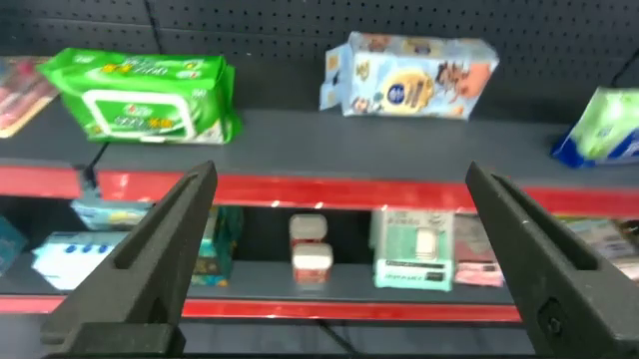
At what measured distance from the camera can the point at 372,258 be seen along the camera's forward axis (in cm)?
81.0

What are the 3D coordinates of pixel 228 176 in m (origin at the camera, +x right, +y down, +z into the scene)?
(-0.112, -0.011, 0.414)

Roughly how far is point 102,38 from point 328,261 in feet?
2.034

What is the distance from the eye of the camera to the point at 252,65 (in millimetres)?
618

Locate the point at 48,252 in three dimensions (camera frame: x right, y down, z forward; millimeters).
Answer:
(-627, 159, 768)

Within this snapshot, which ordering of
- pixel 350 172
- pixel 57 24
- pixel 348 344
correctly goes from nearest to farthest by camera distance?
pixel 350 172 → pixel 57 24 → pixel 348 344

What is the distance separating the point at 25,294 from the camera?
0.781 m

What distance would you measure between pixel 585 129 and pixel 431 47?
23.3cm

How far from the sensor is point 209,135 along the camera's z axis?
1.426 ft

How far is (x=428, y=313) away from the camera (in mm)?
755

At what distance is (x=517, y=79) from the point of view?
64.3 cm

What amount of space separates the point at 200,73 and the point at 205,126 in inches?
2.59

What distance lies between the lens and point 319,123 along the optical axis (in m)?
0.499

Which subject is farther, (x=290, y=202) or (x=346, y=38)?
(x=346, y=38)

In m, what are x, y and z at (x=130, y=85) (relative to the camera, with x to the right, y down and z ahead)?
(-0.213, -0.114, 0.374)

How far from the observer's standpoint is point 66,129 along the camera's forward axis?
1.524 ft

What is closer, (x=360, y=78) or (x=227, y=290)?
(x=360, y=78)

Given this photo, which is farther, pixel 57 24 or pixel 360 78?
pixel 57 24

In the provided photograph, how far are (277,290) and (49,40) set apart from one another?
0.665 m

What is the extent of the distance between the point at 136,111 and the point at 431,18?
1.669ft

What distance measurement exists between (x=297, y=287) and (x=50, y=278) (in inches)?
23.42

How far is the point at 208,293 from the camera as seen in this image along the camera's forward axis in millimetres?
740

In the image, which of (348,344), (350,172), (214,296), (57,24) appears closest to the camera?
(350,172)
